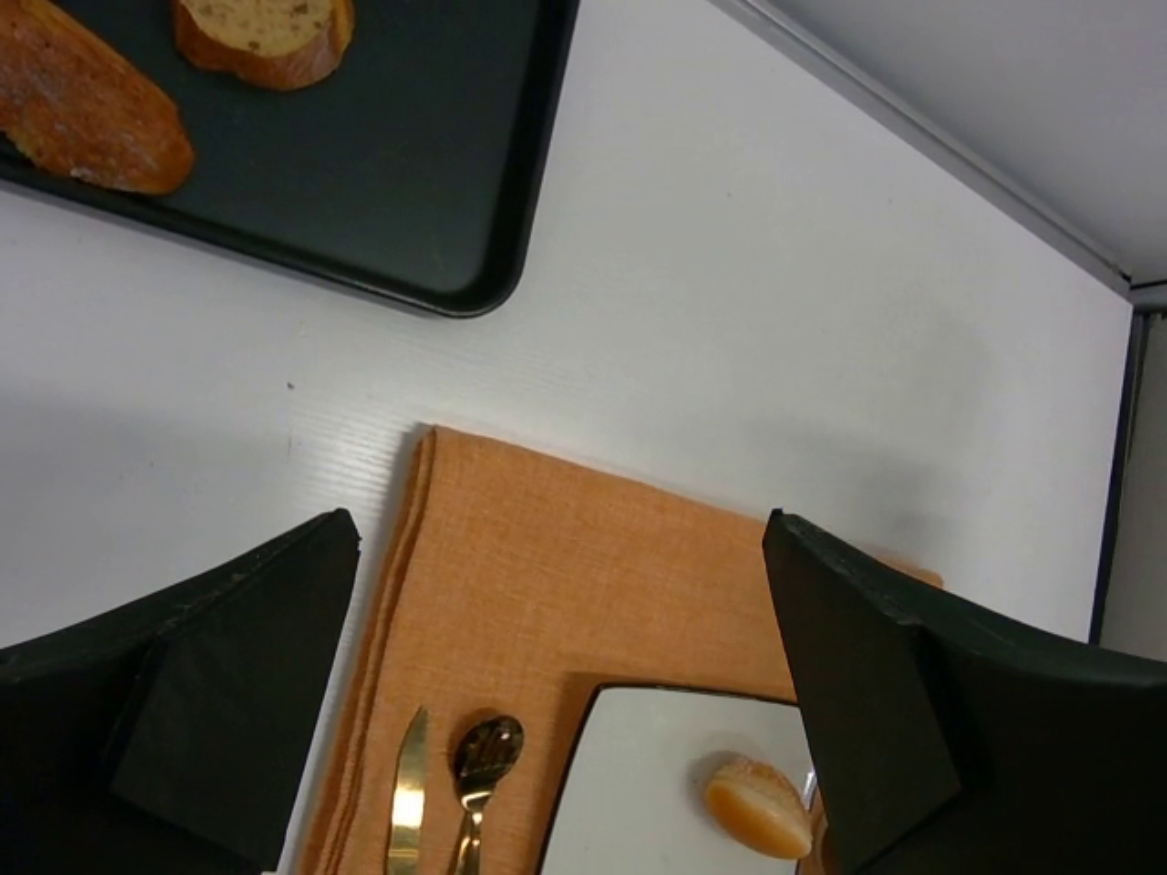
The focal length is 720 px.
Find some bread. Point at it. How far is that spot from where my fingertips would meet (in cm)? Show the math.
Where the fingertips would meet: at (557, 527), depth ~ 14.9 cm
Bread: at (82, 113), depth ~ 28.9 cm
Ahead = object depth - fingertip depth = 28.9 - 14.9 = 14.0 cm
Right of the fingertips ~ -20.0 cm
Down from the fingertips ~ -15.1 cm
Straight-line distance = sqrt(ahead**2 + right**2 + down**2) = sqrt(14.0**2 + (-20.0)**2 + (-15.1)**2) = 28.7 cm
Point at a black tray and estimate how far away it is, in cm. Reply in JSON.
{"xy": [383, 181], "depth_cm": 37.3}
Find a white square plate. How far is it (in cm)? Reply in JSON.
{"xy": [650, 746], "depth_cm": 44.2}
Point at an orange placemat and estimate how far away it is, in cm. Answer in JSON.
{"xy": [544, 578], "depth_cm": 40.5}
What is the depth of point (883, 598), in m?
0.097
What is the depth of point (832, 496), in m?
0.541
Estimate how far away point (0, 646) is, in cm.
29.4
